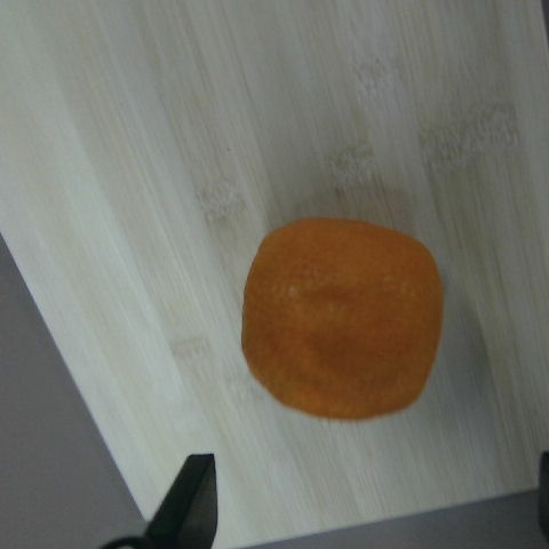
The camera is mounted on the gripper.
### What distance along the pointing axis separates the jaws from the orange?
1.2 centimeters

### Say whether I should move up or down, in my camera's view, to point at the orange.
Up

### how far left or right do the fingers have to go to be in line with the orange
Left 0.9 centimeters

